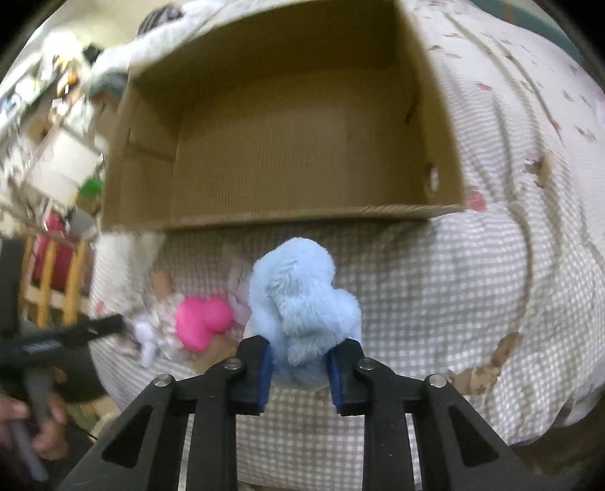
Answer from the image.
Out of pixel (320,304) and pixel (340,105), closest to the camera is pixel (320,304).
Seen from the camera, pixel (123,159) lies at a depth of seventeen centimetres.
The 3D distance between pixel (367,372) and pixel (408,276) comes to nine centimetres.
